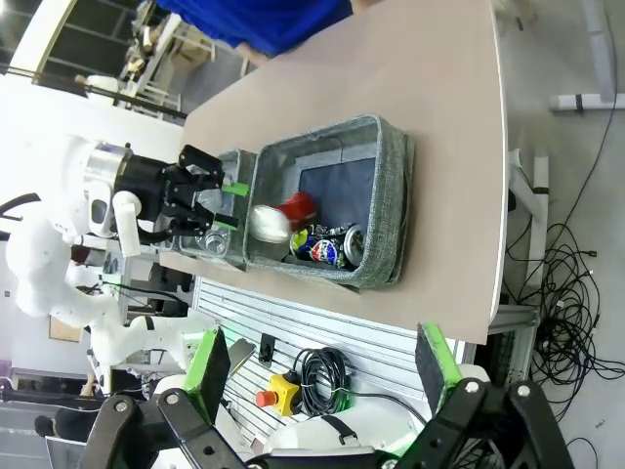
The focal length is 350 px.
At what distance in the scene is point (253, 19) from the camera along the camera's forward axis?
73.9 cm

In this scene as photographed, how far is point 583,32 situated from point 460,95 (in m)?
1.085

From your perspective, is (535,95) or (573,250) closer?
(573,250)

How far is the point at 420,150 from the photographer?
486mm

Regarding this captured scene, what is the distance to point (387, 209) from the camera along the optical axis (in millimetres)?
436

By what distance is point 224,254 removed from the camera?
2.214ft

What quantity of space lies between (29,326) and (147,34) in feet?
15.203

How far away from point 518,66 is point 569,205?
58.6 cm

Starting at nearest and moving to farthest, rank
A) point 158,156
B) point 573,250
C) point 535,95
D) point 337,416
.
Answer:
1. point 337,416
2. point 573,250
3. point 535,95
4. point 158,156

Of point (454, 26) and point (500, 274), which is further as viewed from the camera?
point (454, 26)

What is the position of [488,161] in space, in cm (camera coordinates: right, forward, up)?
(22.2, 40.3, 10.3)

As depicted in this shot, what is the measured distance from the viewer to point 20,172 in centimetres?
151.6

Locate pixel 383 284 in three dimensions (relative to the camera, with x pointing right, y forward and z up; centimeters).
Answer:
(10.1, 50.1, -6.1)

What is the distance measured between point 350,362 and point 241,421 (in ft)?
1.554

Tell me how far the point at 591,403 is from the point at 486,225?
91.7cm

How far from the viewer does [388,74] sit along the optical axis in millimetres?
552

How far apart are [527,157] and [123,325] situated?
1460 mm

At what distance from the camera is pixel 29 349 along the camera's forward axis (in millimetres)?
4161

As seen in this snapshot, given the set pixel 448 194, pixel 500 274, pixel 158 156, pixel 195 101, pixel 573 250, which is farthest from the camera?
pixel 195 101

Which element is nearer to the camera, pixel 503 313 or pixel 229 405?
pixel 503 313

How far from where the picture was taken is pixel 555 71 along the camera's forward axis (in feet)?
3.200

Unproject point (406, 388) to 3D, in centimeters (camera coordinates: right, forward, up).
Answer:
(16.7, 58.3, -26.0)

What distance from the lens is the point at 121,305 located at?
7.341 ft
